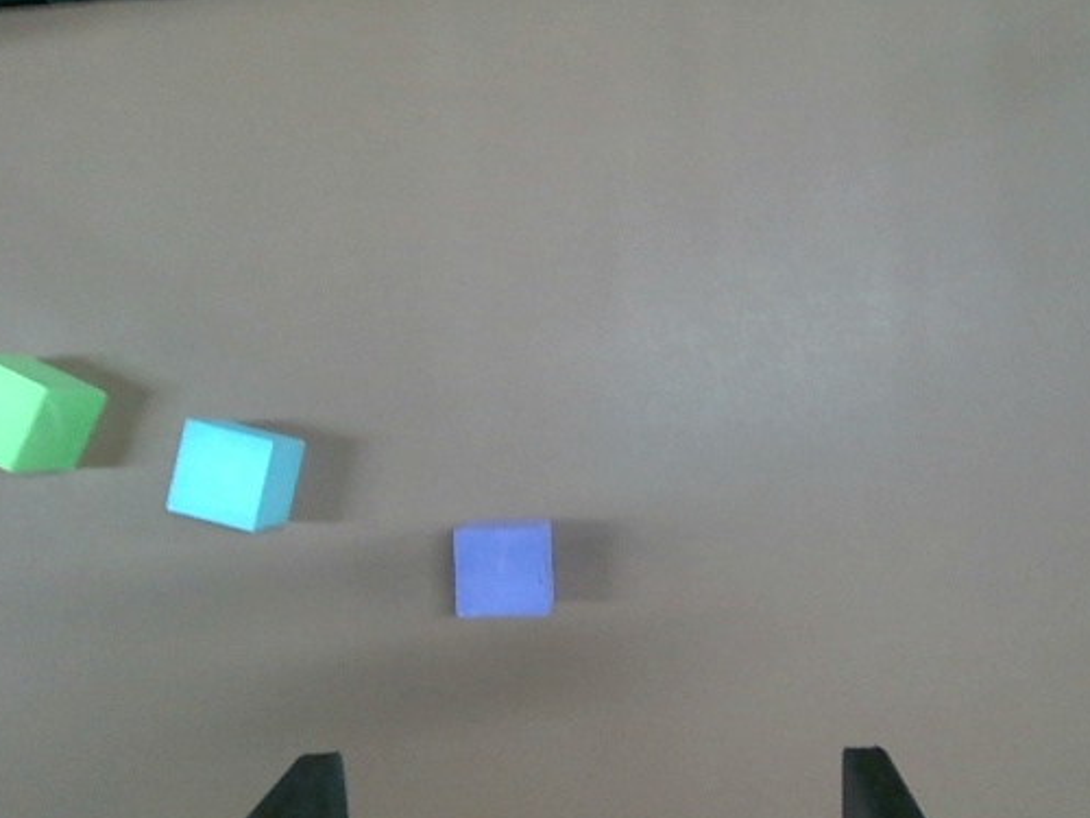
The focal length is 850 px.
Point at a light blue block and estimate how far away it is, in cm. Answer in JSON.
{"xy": [238, 472], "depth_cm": 54.8}
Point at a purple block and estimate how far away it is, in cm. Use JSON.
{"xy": [504, 574], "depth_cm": 55.4}
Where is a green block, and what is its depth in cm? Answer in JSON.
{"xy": [25, 415], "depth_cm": 54.6}
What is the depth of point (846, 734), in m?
0.619
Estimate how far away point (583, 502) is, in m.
0.613
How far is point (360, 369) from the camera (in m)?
0.609
